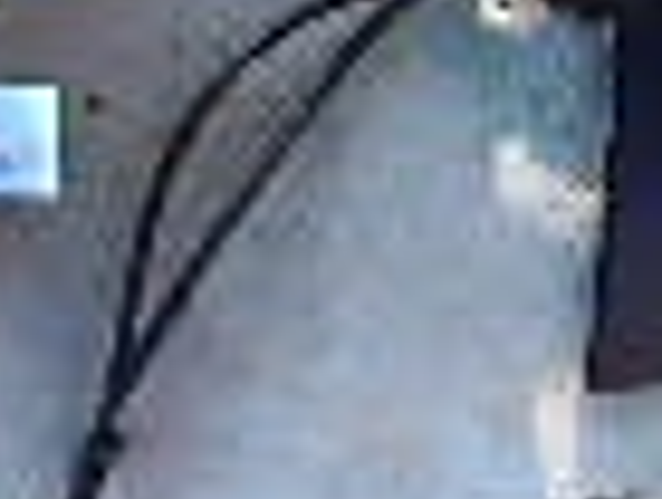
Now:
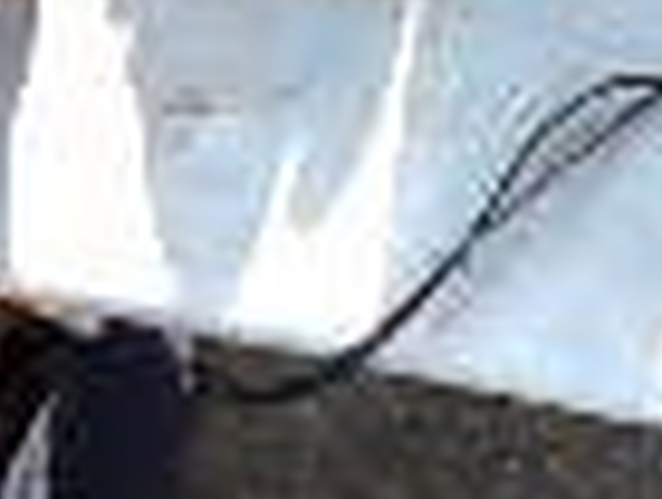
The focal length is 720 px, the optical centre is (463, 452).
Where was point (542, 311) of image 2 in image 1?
[303, 462]
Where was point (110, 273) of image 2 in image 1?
out of view
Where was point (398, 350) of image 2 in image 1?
out of view
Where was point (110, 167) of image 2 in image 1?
out of view
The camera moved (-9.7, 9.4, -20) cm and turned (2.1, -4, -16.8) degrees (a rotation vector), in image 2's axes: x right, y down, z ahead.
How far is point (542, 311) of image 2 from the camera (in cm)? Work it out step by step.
Match in image 1: (303, 462)
Lens distortion: small
Corrected for the turn = (303, 462) rotated by (-2.1, 4, 16.8) degrees = (354, 449)
Shift in x = 354 − 542 = -188 px
Pixels from centre = 354 − 463 = -109 px
Depth = (focal length × move right − pixels from centre × move ahead) ÷ shift = (720 × (-9.7) − (-109) × (-20)) ÷ (-188) = (-6984 − 2180) ÷ (-188) = -9164 ÷ (-188) = 48.7 cm
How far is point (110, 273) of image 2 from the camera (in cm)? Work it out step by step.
Match in image 1: out of view, so can't triangulate
Depth ≈ 39.4 cm
